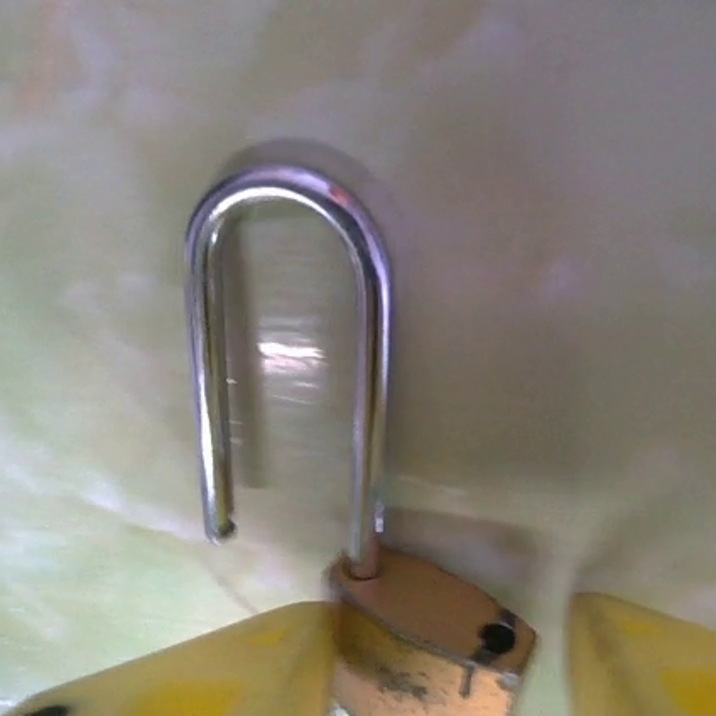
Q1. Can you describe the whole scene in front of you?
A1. A brass-coloured padlock with its long, shiny shackle swung open is at the bottom of the view, between my two yellow gripper fingers. Behind it is a glossy surface with a pale green and brownish marbled pattern, which catches a bright reflection inside the loop. Nothing else is in view.

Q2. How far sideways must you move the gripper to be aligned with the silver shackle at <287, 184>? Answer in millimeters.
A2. left: 18 millimeters

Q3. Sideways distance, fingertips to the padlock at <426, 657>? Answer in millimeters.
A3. left: 3 millimeters

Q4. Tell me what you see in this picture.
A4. An open padlock with a long silver shackle and a brass-coloured body sits between two yellow gripper fingers, against a glossy, marbled surface.

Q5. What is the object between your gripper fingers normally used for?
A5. It is normally used to lock things such as doors, gates or lockers so that others can't open them.

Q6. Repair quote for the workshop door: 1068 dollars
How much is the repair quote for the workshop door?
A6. 1068 dollars

